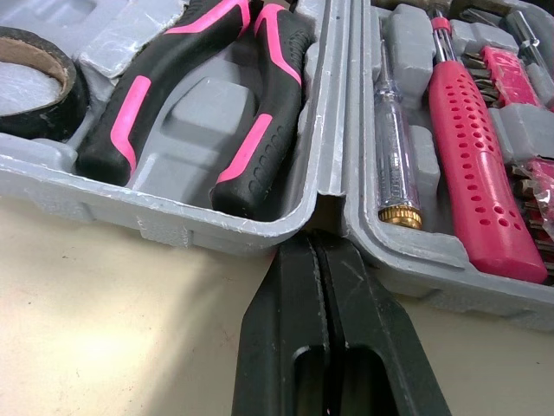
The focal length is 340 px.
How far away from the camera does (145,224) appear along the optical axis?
0.255 feet

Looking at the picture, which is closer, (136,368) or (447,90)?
(136,368)

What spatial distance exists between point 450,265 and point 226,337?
0.185 feet

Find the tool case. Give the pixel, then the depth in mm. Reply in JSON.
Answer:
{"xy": [200, 227], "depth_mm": 73}

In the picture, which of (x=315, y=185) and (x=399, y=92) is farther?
(x=399, y=92)

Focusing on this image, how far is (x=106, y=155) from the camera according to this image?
78mm

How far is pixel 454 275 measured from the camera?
77mm

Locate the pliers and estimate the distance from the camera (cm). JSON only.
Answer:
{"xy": [260, 131], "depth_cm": 8.9}

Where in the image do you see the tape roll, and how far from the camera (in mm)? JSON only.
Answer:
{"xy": [77, 86], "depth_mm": 91}

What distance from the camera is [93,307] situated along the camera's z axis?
0.272 ft

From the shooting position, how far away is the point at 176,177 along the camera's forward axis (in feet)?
0.316

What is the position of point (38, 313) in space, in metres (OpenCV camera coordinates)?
(-0.057, 0.025, 0.080)

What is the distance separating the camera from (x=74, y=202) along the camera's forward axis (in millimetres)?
74

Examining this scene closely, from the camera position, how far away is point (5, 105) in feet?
0.285

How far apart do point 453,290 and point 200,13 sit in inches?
4.51

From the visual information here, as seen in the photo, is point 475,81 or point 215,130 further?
point 475,81

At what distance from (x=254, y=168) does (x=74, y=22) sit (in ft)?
0.326

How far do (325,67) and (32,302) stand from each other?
0.107 metres

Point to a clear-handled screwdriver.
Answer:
(394, 156)

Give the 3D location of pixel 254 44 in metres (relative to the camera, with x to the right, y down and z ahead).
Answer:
(-0.011, -0.067, 0.139)

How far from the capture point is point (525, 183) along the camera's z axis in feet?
0.364
